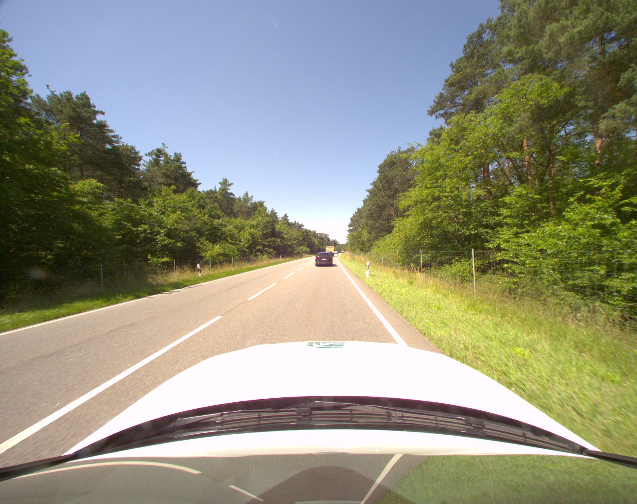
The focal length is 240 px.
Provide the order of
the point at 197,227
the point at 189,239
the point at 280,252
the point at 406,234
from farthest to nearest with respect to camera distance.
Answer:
1. the point at 280,252
2. the point at 197,227
3. the point at 189,239
4. the point at 406,234

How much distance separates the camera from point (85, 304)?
7.28 meters

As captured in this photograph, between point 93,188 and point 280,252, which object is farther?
point 280,252

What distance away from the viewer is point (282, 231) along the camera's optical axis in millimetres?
60376

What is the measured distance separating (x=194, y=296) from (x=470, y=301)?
8.95 metres

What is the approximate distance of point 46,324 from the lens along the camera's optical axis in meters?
5.36

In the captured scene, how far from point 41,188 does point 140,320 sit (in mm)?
9083

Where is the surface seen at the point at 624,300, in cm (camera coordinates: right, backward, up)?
(788, -623, -128)

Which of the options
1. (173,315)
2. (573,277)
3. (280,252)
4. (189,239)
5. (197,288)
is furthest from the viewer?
(280,252)

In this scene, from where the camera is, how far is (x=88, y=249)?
14.2 meters

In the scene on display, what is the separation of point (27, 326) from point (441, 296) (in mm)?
10572

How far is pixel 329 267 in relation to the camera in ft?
76.4

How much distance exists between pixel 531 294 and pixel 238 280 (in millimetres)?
12960

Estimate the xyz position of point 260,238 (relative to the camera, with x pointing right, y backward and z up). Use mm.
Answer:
(-13176, -50527, 2458)

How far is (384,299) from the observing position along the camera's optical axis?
7.41 meters

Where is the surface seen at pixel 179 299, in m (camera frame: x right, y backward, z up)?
(-4.86, -8.08, -1.63)

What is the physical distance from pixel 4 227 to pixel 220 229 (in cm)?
3212

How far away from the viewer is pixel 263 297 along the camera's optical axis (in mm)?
8092

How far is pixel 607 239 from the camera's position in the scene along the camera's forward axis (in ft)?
19.9

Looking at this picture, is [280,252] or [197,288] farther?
[280,252]

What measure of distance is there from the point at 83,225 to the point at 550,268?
23310mm

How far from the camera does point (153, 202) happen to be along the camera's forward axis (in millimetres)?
24757

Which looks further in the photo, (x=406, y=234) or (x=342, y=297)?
(x=406, y=234)
